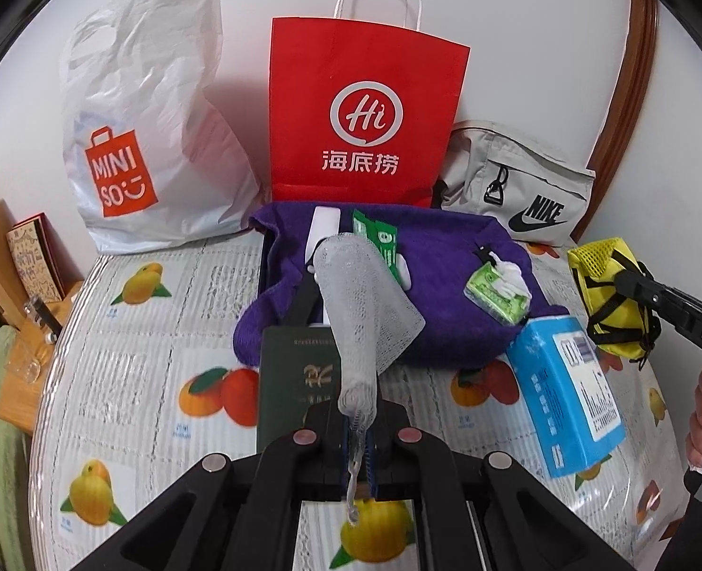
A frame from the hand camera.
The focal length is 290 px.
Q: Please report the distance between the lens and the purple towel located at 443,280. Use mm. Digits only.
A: 344
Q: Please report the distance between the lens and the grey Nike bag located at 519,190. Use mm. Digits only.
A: 381
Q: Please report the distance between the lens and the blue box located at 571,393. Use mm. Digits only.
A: 189
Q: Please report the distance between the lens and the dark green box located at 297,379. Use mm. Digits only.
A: 174
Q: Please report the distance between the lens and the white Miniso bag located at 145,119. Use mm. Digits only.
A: 184
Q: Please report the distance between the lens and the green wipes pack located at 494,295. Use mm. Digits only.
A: 302
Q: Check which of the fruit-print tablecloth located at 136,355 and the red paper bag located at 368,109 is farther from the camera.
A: red paper bag
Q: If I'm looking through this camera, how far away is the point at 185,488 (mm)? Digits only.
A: 50
